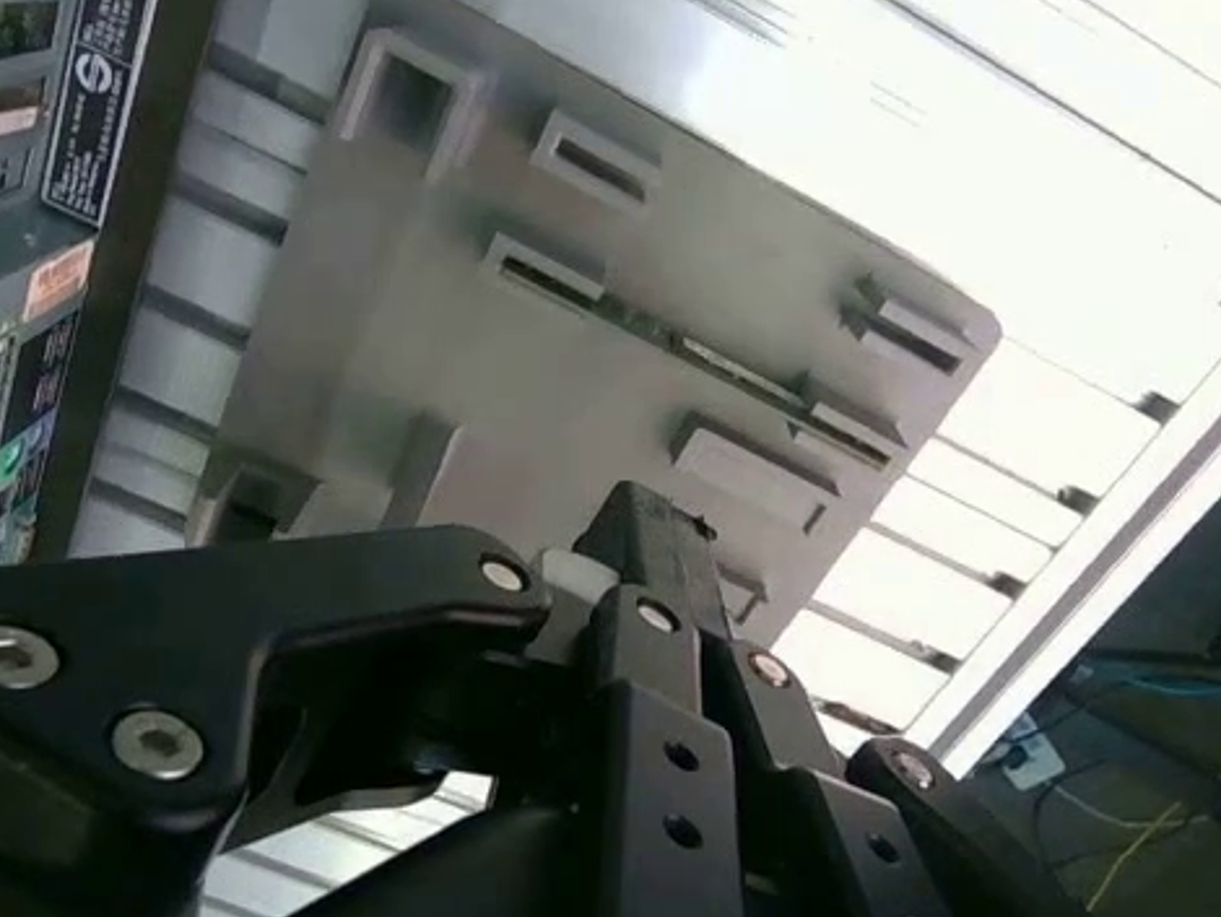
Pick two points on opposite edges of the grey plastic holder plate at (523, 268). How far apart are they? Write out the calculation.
Actual span: about 21.2 cm
Edge pixels: (296, 224), (850, 537)
Apparent span = sqrt((850 - 296)^2 + (537 - 224)^2) = 636 px
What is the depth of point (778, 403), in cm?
33.9
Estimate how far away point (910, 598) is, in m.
0.389
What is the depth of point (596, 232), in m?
0.315
